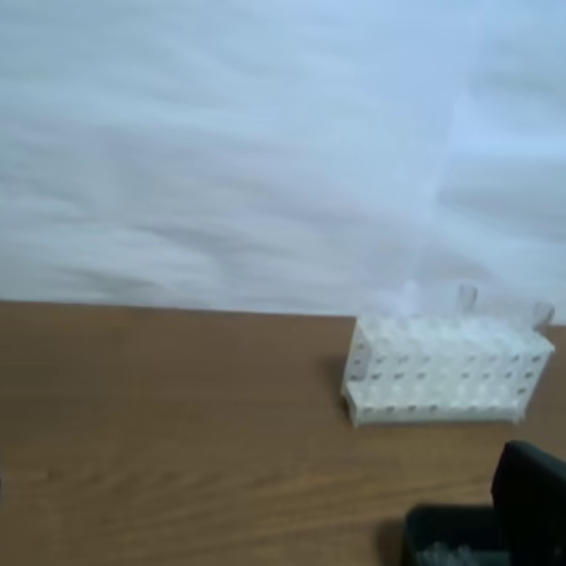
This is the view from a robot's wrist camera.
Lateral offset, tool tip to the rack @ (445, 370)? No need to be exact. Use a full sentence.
The sideways correction needed to align the end effector with the rack is 18 cm to the right.
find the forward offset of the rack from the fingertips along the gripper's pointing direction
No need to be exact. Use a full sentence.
Looking down the gripper's axis, the fingertips are behind the rack by 32 cm.
